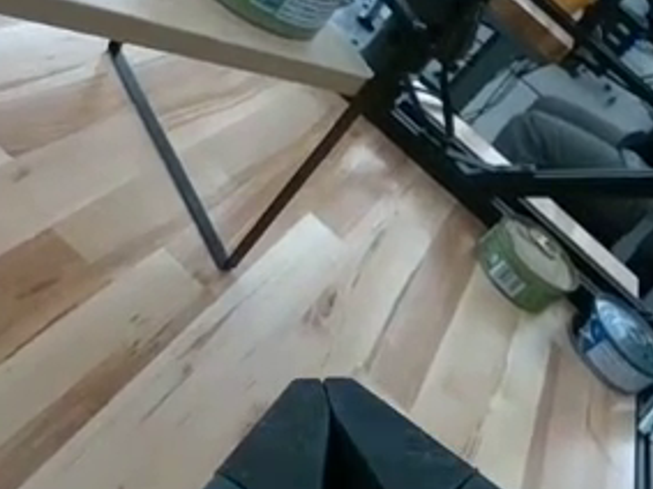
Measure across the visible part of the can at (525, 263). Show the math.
Physical span ≈ 8.0 cm
Endpoints: (498, 223), (551, 301)
Span in the image = √((551 - 498)² + (301 - 223)²) = 94 px
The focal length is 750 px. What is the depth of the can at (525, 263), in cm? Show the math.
Depth = focal length · physical span / span in the image = 750 · 8.0 / 94 = 63.8 cm
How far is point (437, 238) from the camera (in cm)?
63.3
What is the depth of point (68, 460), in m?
0.311
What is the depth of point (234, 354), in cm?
40.6
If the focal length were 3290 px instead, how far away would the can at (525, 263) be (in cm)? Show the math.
Depth = focal length · physical span / span in the image = 3290 · 8.0 / 94 = 280.0 cm
